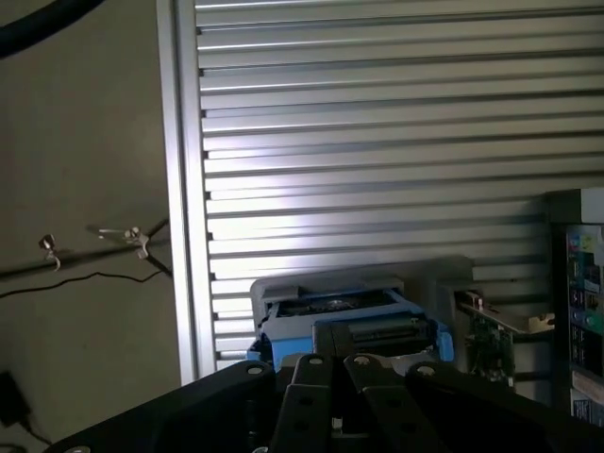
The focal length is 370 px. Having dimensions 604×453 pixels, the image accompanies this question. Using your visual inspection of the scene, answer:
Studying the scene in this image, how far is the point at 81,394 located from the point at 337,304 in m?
1.350

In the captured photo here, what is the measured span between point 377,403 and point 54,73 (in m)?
1.543

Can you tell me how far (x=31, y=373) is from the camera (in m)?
1.281

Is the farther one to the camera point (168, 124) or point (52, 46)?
point (52, 46)

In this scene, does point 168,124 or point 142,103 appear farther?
point 142,103

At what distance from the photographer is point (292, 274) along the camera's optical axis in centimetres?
36.9

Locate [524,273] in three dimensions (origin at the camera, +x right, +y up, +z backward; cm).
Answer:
(22.3, -4.3, -36.9)

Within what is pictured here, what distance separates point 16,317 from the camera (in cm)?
127.1

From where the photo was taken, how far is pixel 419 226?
368mm

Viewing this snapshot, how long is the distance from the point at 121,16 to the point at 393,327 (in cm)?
141.9

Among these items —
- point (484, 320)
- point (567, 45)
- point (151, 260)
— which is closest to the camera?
point (484, 320)

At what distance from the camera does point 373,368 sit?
0.343 ft

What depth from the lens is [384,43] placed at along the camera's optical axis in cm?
36.1

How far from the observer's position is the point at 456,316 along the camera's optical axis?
1.082 feet

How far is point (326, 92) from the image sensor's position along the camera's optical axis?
363mm

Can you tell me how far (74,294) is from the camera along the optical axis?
125.9cm

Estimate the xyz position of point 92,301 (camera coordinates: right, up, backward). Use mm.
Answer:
(-712, -242, -1256)

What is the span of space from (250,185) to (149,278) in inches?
39.59

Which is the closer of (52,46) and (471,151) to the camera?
(471,151)

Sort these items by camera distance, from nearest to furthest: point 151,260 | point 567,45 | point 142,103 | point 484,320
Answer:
point 484,320, point 567,45, point 151,260, point 142,103

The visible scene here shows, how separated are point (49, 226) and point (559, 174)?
1.431m

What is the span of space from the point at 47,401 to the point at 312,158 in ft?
4.746

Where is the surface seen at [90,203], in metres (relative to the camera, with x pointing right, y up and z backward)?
(-0.716, 0.092, -1.246)
